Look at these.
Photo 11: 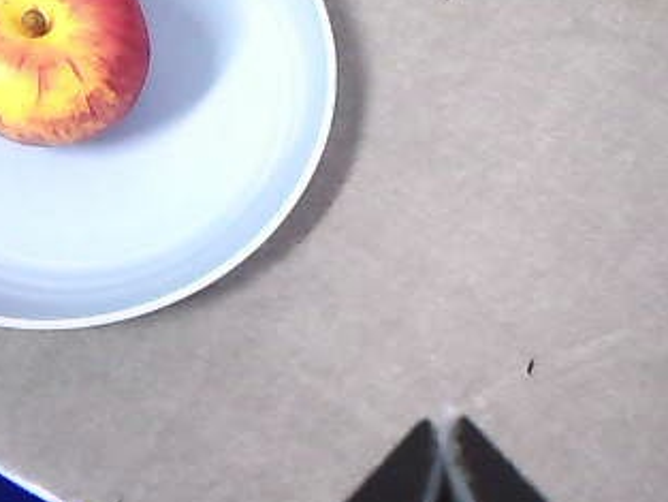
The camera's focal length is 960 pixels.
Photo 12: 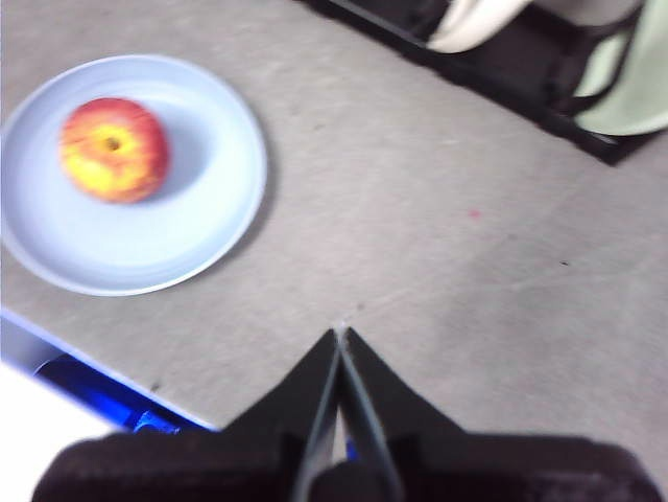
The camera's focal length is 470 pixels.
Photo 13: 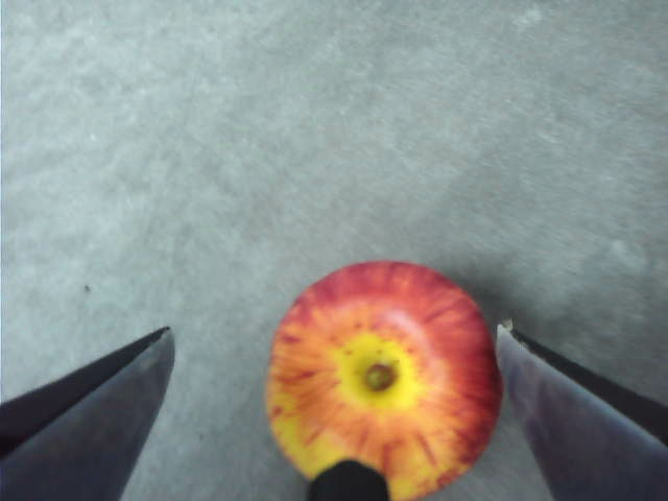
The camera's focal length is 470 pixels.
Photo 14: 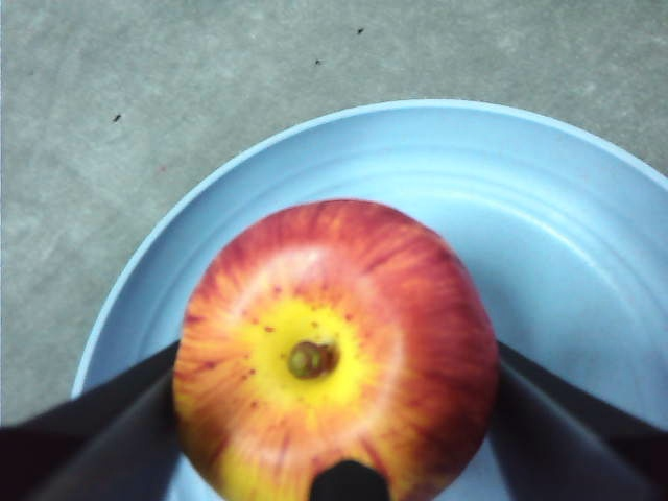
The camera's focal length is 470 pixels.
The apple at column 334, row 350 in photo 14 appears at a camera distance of 3.3 inches.
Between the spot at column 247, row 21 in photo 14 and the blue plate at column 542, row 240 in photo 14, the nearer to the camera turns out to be the blue plate at column 542, row 240 in photo 14.
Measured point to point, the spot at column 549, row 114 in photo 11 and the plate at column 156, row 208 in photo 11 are 6.5 inches apart.
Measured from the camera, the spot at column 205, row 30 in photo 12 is 17.1 inches away.
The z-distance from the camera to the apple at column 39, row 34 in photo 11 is 12.7 inches.
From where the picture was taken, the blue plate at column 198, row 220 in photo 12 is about 14.6 inches away.
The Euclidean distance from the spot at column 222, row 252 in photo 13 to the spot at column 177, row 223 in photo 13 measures 1.2 inches.
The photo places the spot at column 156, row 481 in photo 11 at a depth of 14.3 inches.
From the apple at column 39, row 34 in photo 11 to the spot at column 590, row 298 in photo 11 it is 8.8 inches.
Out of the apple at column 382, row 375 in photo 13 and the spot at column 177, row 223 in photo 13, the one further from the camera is the spot at column 177, row 223 in photo 13.
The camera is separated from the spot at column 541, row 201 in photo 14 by 6.3 inches.
